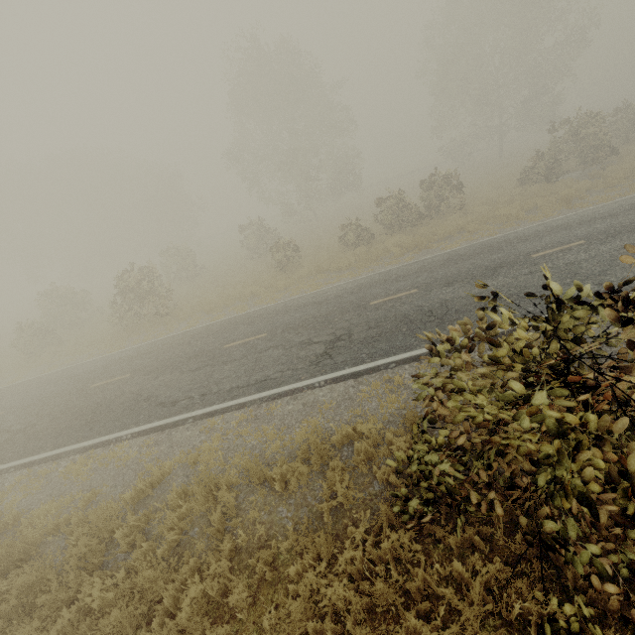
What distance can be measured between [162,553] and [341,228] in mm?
17304

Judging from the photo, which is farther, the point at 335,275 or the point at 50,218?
the point at 50,218

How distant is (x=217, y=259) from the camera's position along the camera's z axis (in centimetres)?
3459

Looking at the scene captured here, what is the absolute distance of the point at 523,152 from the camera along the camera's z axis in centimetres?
3425

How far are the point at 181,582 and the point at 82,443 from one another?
6.55 metres

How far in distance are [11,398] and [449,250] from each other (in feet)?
69.8

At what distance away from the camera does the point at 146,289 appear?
18.8m

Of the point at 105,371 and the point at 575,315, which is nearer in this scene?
the point at 575,315

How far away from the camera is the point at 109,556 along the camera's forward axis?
6023mm

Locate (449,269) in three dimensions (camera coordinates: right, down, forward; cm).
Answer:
(516, -187, 1237)

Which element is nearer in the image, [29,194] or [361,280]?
[361,280]

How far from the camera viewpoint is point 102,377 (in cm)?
1339

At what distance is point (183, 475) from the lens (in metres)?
7.24

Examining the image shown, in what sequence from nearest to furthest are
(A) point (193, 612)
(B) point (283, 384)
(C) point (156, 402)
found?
(A) point (193, 612)
(B) point (283, 384)
(C) point (156, 402)

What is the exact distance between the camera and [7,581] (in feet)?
19.2

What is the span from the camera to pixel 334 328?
10844 mm

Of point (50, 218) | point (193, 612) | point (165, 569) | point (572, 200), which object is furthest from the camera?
point (50, 218)

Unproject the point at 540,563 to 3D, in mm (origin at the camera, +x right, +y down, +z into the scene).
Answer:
(2902, 3199, 4137)

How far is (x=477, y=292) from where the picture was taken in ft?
33.1

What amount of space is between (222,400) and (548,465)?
26.5ft

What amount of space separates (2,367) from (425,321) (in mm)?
26246

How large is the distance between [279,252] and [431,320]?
1292 cm
